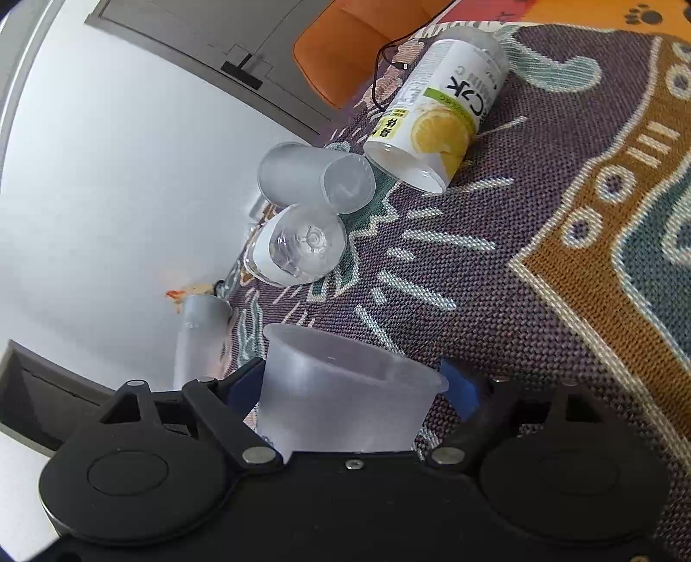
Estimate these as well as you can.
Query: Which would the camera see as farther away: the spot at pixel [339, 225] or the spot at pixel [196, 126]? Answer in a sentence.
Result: Of the spot at pixel [339, 225] and the spot at pixel [196, 126], the one farther from the camera is the spot at pixel [196, 126].
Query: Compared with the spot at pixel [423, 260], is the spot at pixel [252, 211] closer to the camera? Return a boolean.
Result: False
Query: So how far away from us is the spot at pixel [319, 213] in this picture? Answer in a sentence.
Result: Along the camera's viewing axis, the spot at pixel [319, 213] is 26.2 centimeters out.
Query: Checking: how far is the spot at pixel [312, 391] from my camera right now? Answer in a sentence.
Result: The spot at pixel [312, 391] sits 10.3 centimeters from the camera.
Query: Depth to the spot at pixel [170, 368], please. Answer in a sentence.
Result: The spot at pixel [170, 368] lies at roughly 223.2 centimeters from the camera.
